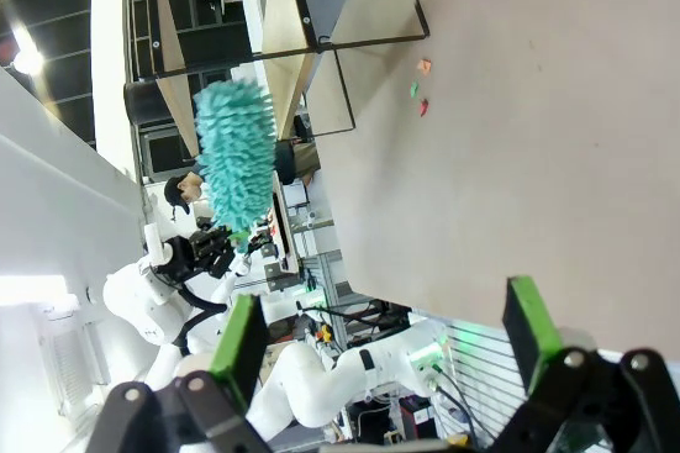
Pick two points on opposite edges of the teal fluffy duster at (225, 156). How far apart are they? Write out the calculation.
Real span ~ 10.5 cm
Endpoints: (199, 159), (272, 152)
Span in the image = sqrt((272 - 199)**2 + (159 - 152)**2) = 73 px
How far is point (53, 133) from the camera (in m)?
3.113
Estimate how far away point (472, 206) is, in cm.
52.4
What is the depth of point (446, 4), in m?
0.483
